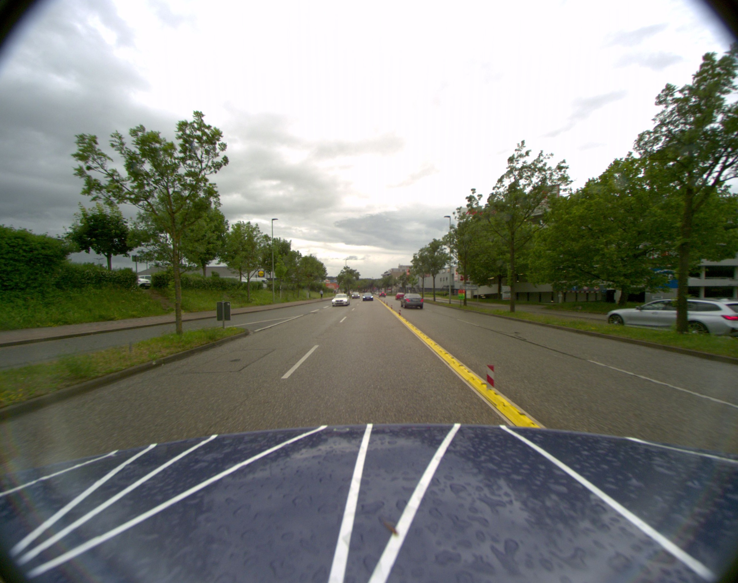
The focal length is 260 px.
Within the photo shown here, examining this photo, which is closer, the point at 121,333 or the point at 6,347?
the point at 6,347

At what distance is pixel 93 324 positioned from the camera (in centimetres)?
1203

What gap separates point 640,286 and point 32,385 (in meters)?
30.2

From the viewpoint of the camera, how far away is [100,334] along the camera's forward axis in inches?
382

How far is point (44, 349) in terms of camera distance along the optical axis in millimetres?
7493

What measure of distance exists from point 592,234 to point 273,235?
3113 centimetres

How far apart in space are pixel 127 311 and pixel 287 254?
38.9m

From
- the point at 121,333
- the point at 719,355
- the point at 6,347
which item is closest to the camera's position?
the point at 719,355

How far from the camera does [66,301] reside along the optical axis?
12.6m

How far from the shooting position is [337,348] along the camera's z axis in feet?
25.4

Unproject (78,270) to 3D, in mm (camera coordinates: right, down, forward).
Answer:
(-15416, -1281, 13667)

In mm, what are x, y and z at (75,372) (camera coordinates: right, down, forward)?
(-5156, 1368, 4522)

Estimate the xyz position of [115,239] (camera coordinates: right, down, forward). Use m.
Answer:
(-15.75, -3.37, 16.02)

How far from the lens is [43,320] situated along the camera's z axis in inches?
410

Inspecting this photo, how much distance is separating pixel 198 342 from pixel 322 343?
3747mm

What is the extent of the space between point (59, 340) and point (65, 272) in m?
7.11

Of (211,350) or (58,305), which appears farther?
(58,305)

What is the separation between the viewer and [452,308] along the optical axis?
26413 millimetres

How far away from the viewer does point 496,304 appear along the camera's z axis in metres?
33.3

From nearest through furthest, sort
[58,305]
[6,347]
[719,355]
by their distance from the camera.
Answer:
[719,355]
[6,347]
[58,305]

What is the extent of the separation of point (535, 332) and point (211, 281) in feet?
88.3

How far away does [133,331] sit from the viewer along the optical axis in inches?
431
